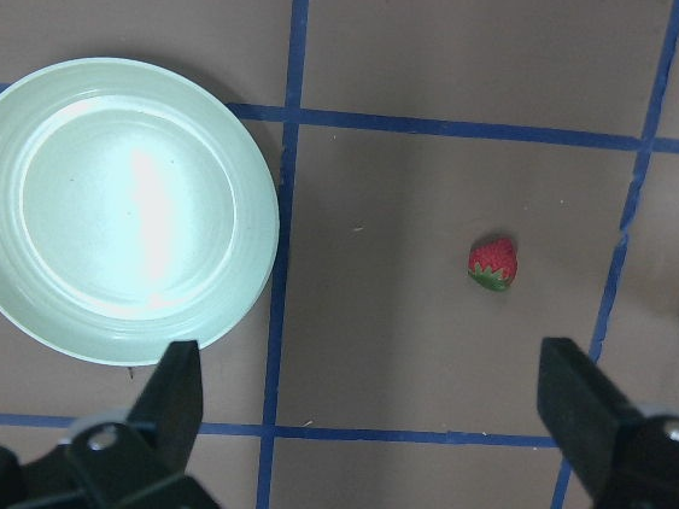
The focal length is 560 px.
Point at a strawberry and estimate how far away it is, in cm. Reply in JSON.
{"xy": [491, 261], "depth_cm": 37.2}
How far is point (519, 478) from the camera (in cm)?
45.0
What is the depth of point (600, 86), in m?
0.367
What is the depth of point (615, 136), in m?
0.377
